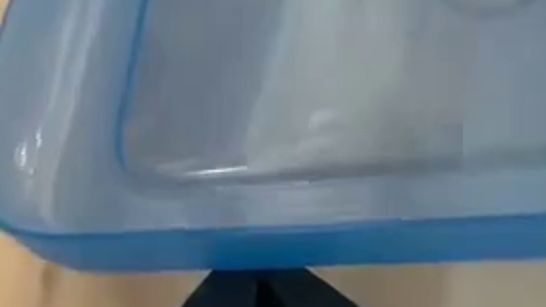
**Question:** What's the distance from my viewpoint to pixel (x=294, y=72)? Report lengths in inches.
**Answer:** 5.7 inches

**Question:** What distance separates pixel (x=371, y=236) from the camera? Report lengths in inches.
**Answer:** 4.0 inches

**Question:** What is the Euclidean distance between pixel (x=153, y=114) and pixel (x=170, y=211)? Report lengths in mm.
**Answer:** 27 millimetres

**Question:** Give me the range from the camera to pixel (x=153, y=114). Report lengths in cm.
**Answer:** 14.4 centimetres

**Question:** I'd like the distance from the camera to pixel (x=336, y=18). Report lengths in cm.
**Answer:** 15.2 centimetres

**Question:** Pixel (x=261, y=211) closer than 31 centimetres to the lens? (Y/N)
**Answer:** Y

